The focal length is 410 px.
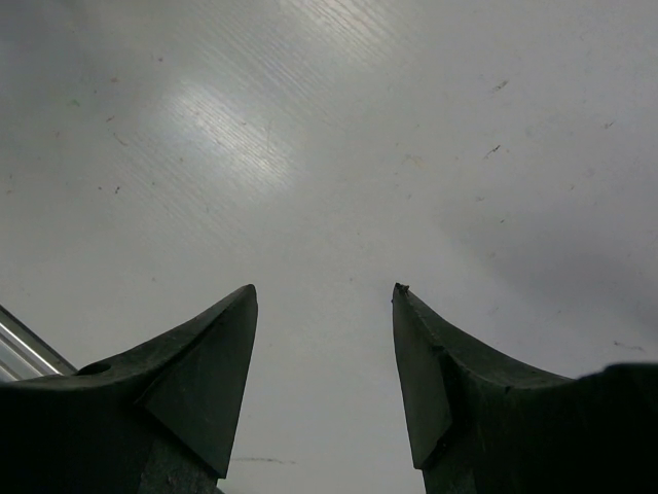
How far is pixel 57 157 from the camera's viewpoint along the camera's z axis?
31.3 centimetres

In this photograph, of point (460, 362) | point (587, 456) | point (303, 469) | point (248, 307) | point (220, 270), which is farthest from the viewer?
point (303, 469)

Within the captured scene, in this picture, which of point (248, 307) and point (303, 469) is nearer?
point (248, 307)

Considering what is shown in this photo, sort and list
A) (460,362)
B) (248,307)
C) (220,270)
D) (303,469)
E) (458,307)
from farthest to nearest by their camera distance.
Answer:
1. (303,469)
2. (220,270)
3. (458,307)
4. (248,307)
5. (460,362)

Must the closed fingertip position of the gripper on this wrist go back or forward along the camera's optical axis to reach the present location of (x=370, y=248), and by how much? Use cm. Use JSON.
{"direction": "forward", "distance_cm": 12.3}

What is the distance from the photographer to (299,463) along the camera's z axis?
1.121 feet

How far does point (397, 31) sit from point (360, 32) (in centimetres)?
2.2

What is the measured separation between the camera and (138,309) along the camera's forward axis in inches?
13.23

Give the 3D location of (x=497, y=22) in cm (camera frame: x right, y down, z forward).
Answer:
(8.8, -12.2, 21.9)

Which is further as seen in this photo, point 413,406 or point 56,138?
point 56,138

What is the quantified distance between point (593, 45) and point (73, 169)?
359 millimetres

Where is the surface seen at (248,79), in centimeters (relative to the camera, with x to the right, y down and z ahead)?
(-5.8, -10.7, 26.1)

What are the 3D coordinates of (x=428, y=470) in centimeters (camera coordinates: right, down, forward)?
(2.1, 5.1, 9.1)

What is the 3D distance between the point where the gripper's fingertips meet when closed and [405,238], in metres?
0.128

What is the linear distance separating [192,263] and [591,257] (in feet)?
0.895

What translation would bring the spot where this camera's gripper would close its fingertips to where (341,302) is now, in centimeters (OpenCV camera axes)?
(0.8, 2.2, 13.9)

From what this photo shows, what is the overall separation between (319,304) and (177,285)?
0.384ft

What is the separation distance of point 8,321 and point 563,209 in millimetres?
475

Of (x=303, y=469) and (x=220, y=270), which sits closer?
(x=220, y=270)

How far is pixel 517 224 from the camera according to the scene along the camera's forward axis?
0.806ft

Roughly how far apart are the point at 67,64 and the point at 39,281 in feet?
0.617

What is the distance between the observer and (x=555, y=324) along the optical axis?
256 mm

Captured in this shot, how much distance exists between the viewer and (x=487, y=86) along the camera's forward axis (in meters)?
0.229

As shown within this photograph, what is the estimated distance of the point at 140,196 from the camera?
1.000 ft

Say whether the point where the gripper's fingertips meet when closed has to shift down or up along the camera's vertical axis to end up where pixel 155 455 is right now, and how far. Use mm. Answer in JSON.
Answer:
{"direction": "down", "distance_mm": 19}

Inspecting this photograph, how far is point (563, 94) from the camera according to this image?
0.725 feet

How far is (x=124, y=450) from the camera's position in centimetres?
6.2
